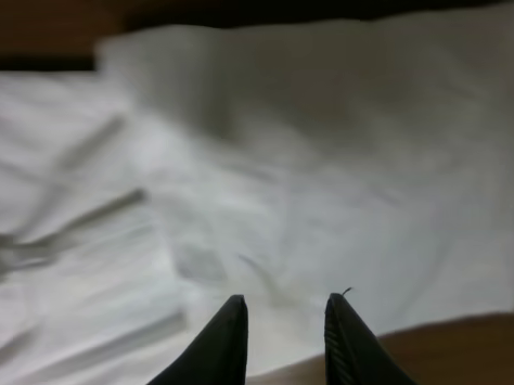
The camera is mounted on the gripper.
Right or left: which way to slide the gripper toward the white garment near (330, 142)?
Right

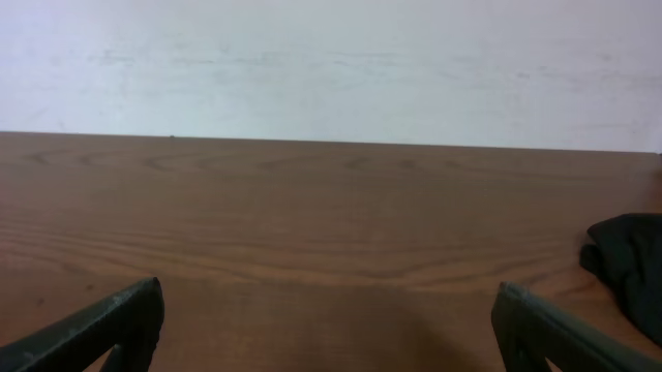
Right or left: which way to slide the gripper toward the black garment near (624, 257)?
Right

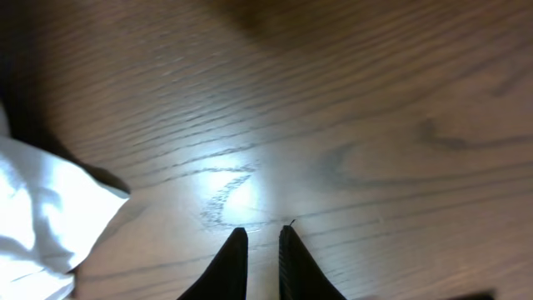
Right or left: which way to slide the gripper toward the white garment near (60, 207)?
Left

